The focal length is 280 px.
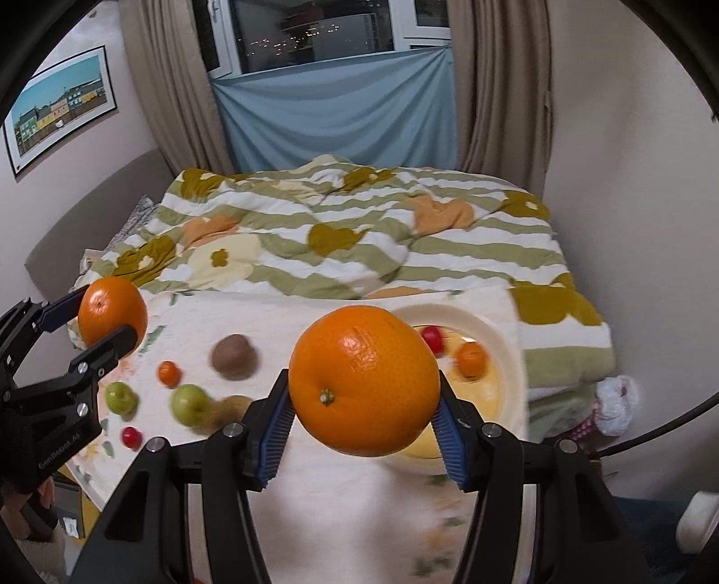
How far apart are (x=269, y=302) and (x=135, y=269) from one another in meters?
0.87

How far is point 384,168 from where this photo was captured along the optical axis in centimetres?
116.4

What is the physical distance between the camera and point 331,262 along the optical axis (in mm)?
663

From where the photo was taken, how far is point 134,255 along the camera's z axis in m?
0.84

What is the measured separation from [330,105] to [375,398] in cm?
152.6

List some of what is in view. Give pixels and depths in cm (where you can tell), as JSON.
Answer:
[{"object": "blurred brownish fruit", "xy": [229, 411], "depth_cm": 23.1}, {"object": "small orange fruit", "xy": [169, 373], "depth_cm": 30.7}, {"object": "kiwi", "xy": [233, 356], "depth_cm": 30.4}, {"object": "small red fruit", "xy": [131, 436]}, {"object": "bowl", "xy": [508, 355], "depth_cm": 26.9}]

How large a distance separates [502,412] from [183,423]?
0.35 m

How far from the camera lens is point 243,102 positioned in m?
1.14

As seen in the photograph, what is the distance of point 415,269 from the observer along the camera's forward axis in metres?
0.70

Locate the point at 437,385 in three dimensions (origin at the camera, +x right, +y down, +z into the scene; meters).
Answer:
(0.027, 0.027, 0.091)

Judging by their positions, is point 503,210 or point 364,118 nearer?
point 503,210

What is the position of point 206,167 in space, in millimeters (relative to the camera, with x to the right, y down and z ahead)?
(-909, -825, 1292)

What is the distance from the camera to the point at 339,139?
50.82 inches

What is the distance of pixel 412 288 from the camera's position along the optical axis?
60.3 centimetres

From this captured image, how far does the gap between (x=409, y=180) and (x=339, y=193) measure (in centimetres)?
28.1

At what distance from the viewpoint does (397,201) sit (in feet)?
2.90

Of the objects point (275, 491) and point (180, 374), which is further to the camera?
point (180, 374)

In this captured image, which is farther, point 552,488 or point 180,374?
point 180,374
